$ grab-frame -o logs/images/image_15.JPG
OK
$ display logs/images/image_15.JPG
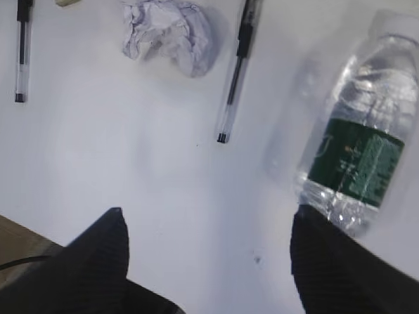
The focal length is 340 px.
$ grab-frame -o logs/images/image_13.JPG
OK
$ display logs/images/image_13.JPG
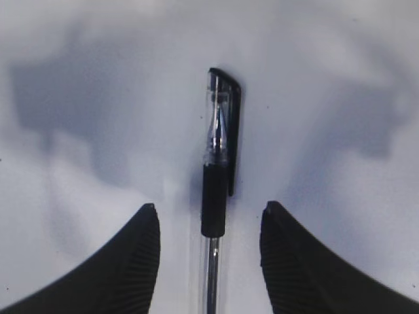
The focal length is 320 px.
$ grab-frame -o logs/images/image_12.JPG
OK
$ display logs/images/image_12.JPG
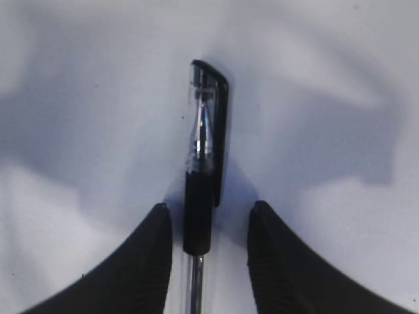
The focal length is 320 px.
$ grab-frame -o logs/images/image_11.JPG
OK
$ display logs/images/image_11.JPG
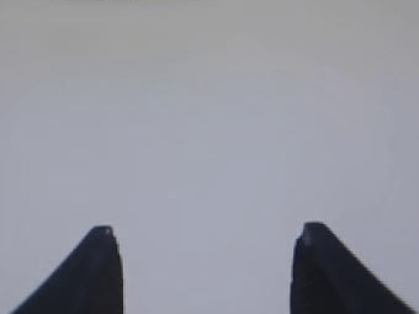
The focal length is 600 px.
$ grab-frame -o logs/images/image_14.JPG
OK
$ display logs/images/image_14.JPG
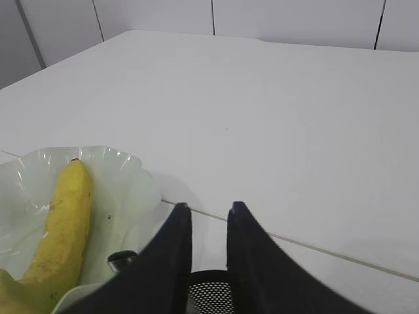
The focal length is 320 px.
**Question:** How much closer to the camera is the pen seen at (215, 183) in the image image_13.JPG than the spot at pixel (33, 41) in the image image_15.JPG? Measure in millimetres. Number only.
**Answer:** 226

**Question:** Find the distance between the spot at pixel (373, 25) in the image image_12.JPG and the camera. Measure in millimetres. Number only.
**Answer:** 105

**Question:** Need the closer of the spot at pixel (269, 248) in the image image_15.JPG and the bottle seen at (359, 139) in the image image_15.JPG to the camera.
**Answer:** bottle seen at (359, 139) in the image image_15.JPG

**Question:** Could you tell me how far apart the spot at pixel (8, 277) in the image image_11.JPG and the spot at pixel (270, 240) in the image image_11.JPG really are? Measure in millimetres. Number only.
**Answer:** 162

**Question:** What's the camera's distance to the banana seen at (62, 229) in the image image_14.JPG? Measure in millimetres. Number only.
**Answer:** 298

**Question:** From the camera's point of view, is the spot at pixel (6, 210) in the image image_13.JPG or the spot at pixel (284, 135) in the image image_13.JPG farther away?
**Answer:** spot at pixel (6, 210) in the image image_13.JPG

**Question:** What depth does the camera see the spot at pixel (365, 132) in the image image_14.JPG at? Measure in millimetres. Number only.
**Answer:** 446

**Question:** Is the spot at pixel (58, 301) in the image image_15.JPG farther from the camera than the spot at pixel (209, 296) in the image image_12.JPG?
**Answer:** Nope

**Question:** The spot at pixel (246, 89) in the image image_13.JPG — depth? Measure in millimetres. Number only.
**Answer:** 127

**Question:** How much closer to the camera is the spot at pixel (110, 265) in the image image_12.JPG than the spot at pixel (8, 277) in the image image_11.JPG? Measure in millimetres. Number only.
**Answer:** 292

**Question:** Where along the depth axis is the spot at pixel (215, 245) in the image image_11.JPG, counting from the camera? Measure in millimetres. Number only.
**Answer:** 386

